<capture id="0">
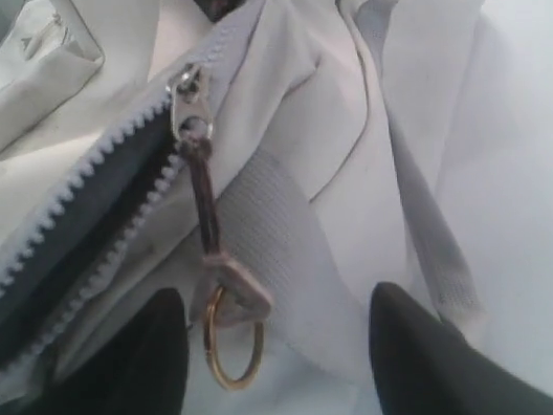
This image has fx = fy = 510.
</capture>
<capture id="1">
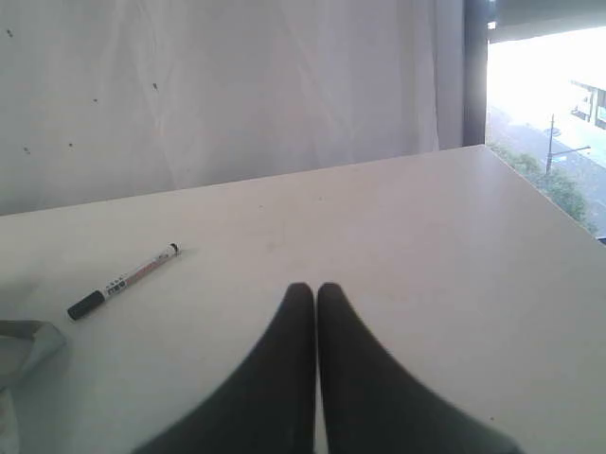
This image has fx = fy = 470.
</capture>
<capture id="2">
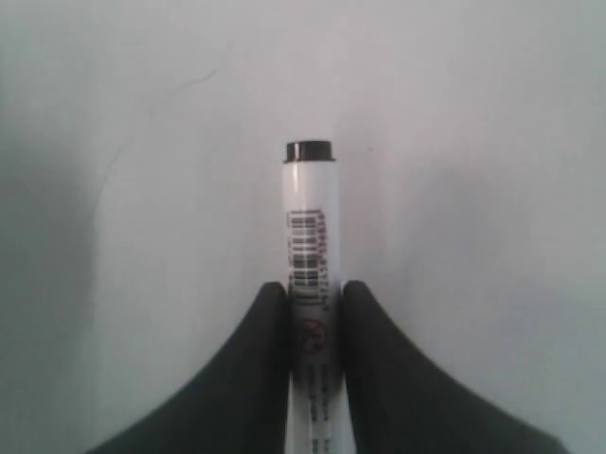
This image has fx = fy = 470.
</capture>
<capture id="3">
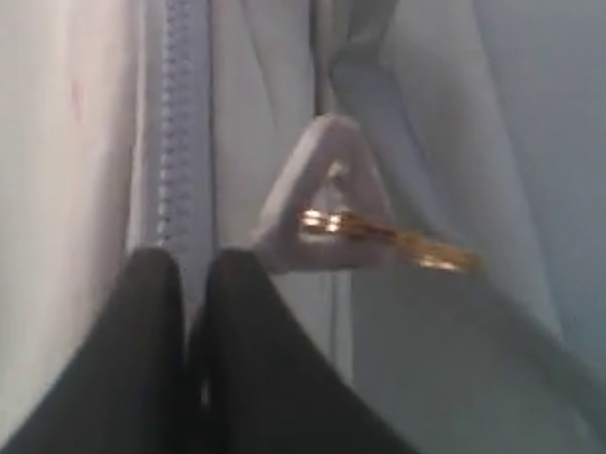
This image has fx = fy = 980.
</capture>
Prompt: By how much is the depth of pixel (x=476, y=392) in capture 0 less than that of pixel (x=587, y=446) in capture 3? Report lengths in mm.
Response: 171

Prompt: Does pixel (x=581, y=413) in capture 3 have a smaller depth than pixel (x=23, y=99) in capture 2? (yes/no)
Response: No

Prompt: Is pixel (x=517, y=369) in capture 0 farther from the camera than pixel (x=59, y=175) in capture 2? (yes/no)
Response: Yes

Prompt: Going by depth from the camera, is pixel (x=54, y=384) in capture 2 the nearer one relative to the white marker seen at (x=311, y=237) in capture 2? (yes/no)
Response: No

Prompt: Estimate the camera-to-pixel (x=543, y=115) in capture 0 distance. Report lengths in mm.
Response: 282

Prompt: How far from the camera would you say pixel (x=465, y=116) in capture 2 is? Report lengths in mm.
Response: 134

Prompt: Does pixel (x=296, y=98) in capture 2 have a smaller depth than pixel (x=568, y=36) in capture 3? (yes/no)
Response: Yes

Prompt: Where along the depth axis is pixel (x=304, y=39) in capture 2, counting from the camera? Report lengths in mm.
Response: 132

